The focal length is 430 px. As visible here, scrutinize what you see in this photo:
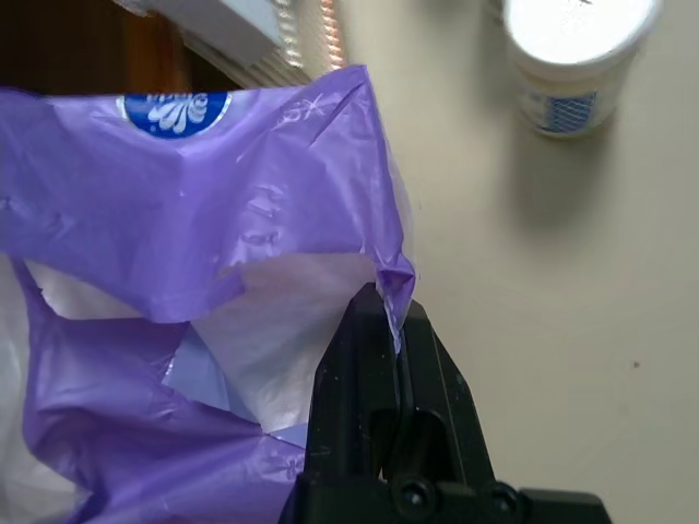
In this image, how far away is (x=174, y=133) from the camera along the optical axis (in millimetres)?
105

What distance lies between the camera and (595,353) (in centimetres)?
21.5

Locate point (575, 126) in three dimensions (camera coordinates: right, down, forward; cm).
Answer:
(11.0, -6.7, 20.9)

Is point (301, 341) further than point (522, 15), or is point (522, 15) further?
point (522, 15)

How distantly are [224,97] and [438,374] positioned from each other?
84mm

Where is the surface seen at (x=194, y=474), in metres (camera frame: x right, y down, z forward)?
(-0.038, 0.052, 0.105)

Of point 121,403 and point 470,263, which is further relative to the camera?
point 470,263

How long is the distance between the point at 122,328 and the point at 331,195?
64 mm

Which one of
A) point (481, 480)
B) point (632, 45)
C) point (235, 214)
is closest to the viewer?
point (481, 480)

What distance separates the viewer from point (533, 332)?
228mm

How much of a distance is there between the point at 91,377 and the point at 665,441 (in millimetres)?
237

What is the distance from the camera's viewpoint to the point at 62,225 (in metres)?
0.094

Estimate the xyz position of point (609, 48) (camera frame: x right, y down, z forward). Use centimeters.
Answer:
(9.2, -7.6, 15.0)

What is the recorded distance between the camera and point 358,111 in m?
0.098

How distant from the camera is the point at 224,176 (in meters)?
0.100

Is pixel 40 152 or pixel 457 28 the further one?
pixel 457 28

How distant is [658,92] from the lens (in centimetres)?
21.3

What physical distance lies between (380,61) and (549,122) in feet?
0.418

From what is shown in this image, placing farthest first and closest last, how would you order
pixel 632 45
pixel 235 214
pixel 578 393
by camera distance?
1. pixel 578 393
2. pixel 632 45
3. pixel 235 214

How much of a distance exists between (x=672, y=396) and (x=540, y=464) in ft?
0.229

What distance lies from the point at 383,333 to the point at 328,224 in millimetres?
26

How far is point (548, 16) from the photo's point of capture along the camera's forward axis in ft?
0.505

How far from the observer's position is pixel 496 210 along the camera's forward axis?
0.796 ft
